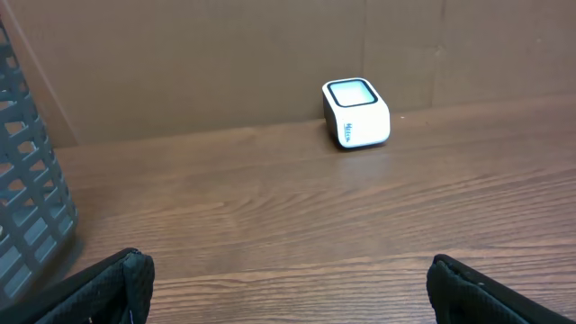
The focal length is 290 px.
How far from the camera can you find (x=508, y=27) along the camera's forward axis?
54.3 cm

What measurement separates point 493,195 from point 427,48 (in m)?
0.329

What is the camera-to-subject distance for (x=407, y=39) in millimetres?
550

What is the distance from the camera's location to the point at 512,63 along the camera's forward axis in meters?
0.576

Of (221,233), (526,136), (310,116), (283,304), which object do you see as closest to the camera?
(283,304)

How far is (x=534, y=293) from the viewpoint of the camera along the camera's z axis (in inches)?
9.84

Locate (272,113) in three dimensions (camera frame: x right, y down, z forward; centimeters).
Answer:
(-3.6, -10.5, 62.7)

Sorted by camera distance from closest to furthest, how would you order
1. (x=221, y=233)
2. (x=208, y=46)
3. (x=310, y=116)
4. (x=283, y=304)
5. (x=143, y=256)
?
(x=143, y=256)
(x=283, y=304)
(x=221, y=233)
(x=208, y=46)
(x=310, y=116)

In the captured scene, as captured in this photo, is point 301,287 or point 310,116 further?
point 310,116

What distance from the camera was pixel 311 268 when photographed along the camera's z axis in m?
0.295

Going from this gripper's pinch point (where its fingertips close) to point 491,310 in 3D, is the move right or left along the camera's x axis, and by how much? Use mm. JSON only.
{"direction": "right", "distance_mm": 48}

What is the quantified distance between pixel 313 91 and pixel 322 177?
0.790 ft

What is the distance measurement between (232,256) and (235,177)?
0.157 m

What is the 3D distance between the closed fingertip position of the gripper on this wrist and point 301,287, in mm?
202

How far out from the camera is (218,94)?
608 millimetres

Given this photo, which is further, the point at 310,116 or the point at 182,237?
the point at 310,116

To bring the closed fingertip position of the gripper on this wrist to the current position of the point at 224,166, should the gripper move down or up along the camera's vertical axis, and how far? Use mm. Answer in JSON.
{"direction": "up", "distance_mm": 27}

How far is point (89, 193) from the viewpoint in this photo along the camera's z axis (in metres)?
0.457

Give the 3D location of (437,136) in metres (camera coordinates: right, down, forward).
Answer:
(0.256, -0.046, 0.501)

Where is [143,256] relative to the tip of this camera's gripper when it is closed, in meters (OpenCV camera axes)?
(-0.047, -0.003, 0.001)

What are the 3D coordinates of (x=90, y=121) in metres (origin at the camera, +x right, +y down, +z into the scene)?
(-0.441, -0.091, 0.643)

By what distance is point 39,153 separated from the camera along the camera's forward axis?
0.278 meters

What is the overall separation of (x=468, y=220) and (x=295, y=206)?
202mm

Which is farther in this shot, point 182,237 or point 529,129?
point 529,129

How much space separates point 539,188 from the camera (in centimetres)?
36.3

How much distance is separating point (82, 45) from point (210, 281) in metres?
0.544

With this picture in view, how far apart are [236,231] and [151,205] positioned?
14.6cm
